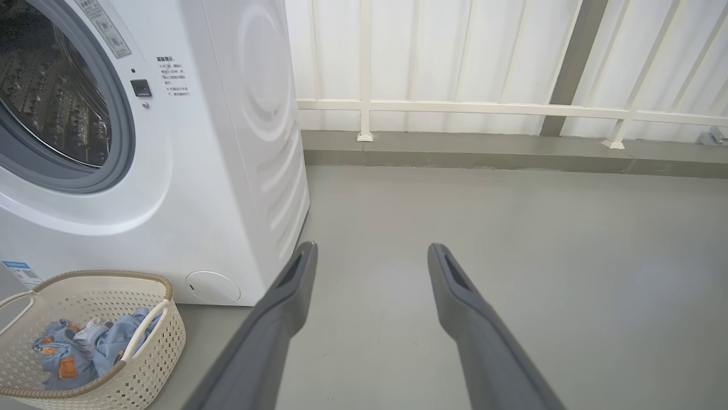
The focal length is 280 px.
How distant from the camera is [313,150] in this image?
1142mm

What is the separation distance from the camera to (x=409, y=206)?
0.91m

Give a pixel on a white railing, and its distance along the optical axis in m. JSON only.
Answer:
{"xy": [483, 108], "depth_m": 1.140}

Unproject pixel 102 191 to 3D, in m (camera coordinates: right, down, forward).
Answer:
(-0.437, -0.024, 0.441)

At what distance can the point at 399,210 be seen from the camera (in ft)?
2.93

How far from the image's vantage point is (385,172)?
112.6 centimetres

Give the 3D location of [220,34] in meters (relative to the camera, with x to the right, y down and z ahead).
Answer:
(-0.194, -0.229, 0.361)

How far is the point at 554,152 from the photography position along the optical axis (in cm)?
111.2

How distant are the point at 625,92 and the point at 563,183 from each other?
45.7cm

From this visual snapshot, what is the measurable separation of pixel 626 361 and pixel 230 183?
753 millimetres

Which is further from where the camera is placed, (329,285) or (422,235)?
(422,235)

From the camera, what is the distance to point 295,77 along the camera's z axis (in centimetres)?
112.5

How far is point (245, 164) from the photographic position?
455mm

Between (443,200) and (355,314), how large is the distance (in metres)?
0.52

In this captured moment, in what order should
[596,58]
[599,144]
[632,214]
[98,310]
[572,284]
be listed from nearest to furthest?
[98,310]
[572,284]
[632,214]
[596,58]
[599,144]

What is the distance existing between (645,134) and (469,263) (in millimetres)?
1085

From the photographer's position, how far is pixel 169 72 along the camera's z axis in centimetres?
32.3

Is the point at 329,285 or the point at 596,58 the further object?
the point at 596,58
